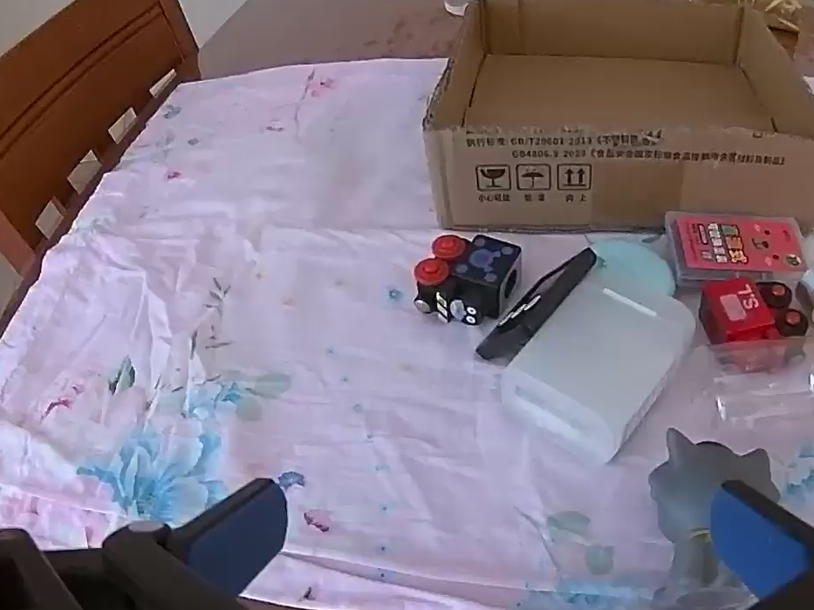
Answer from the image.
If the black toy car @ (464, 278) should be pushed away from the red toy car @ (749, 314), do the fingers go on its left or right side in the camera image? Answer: right
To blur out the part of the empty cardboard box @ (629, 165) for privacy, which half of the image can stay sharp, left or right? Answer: left
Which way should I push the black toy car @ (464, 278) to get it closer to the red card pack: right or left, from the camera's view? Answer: right
